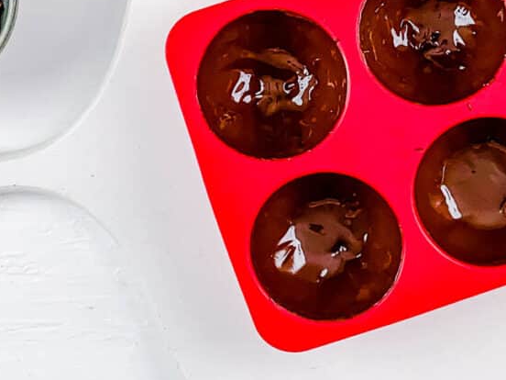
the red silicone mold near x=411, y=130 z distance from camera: 712 mm
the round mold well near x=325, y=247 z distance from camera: 727 mm
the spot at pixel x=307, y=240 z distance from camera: 727 mm
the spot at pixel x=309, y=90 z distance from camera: 729 mm
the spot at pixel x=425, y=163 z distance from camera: 720 mm
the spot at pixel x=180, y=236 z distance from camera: 736 mm
